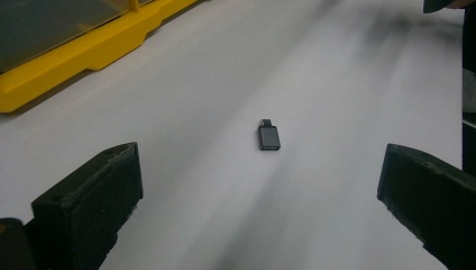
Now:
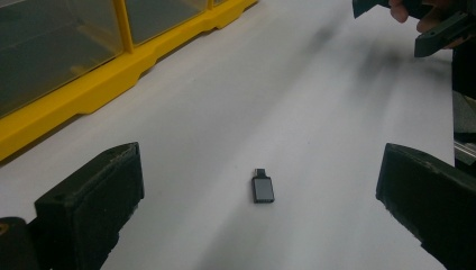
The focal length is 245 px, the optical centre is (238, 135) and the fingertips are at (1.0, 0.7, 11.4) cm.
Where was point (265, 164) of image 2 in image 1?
[271, 116]
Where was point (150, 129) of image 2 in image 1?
[158, 86]
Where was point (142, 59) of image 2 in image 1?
[147, 17]
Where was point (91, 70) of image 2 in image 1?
[97, 26]
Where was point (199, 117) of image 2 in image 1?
[205, 75]
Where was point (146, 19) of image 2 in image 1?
out of view
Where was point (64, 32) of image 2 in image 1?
out of view
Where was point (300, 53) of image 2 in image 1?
[304, 18]
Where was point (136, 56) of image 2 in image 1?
[142, 15]
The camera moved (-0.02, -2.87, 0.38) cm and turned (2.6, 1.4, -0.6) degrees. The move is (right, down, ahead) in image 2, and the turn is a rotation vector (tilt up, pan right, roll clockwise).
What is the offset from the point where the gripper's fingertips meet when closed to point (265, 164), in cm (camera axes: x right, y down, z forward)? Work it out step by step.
Match in image 1: (271, 116)
Lens distortion: small
With the camera's turn undone = (271, 116) rotated by (-2.6, -1.4, 0.6) degrees = (265, 128)
Shift in y = 128 - 164 = -36 px
Pixels from centre = 128 - 135 = -7 px
Depth = (focal length · move down - pixels from centre · move ahead) / shift = (245 · (-2.87) - (-7) · 0.38) / (-36) = (-703.15 - (-2.66)) / (-36) = -700.49 / (-36) = 19.5 cm
Right of the camera = (x - centre x) · depth / focal length = (265 - 238) · 19.5 / 245 = 2.1 cm
Down from the camera = (y - centre y) · depth / focal length = (164 - 135) · 19.5 / 245 = 2.3 cm
Offset = (right, down, depth) - fingertips = (2.1, 2.3, 19.5) - (1.0, 0.7, 11.4) = (1.1, 1.6, 8.1) cm
Between the fingers? no
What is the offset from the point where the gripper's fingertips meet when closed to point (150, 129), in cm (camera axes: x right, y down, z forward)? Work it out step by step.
Match in image 1: (158, 86)
Lens distortion: small
With the camera's turn undone = (158, 86) rotated by (-2.6, -1.4, 0.6) degrees = (152, 96)
Shift in y = 96 - 129 = -33 px
Pixels from centre = 96 - 135 = -39 px
Depth = (focal length · move down - pixels from centre · move ahead) / shift = (245 · (-2.87) - (-39) · 0.38) / (-33) = (-703.15 - (-14.82)) / (-33) = -688.33 / (-33) = 20.9 cm
Right of the camera = (x - centre x) · depth / focal length = (150 - 238) · 20.9 / 245 = -7.5 cm
Down from the camera = (y - centre y) · depth / focal length = (129 - 135) · 20.9 / 245 = -0.5 cm
Offset = (right, down, depth) - fingertips = (-7.5, -0.5, 20.9) - (1.0, 0.7, 11.4) = (-8.5, -1.2, 9.5) cm
Between the fingers? no
